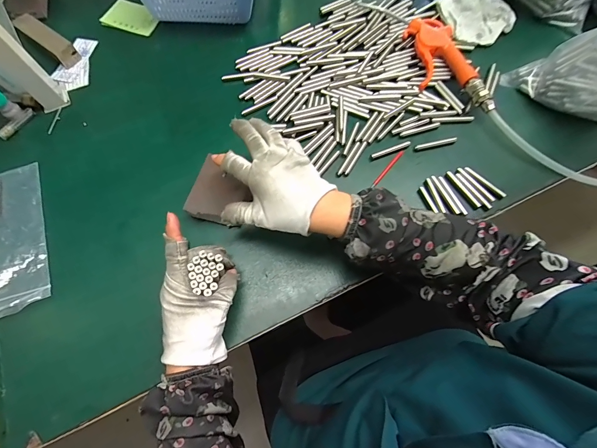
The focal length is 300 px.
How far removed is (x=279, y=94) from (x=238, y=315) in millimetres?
321

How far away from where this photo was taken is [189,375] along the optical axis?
0.910 ft

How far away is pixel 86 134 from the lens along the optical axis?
43.6 centimetres

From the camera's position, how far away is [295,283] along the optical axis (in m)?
0.360

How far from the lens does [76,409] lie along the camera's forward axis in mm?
316

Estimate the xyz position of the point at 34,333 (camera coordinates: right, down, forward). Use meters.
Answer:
(-0.302, 0.125, 0.335)

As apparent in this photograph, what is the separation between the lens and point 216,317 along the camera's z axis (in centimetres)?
29.5

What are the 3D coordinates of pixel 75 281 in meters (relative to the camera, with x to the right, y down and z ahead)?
(-0.271, 0.069, 0.354)

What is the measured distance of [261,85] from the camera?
0.457 m

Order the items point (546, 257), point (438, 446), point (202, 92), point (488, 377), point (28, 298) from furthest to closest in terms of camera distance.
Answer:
point (202, 92), point (28, 298), point (546, 257), point (488, 377), point (438, 446)

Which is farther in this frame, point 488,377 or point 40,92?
point 40,92

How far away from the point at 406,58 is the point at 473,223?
312mm

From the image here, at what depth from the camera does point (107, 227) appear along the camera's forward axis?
389mm

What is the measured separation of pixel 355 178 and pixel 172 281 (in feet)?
0.856

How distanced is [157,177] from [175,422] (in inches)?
11.92

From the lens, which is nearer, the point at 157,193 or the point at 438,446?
the point at 438,446

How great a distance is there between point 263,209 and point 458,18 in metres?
0.477

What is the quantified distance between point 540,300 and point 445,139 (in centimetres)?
26.0

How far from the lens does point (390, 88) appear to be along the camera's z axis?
45.3 centimetres

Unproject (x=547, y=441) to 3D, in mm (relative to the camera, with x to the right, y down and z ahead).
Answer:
(114, 100, 149)

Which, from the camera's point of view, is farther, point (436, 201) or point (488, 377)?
point (436, 201)

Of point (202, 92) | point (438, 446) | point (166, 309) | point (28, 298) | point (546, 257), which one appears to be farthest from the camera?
point (202, 92)

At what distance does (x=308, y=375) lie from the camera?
495 mm
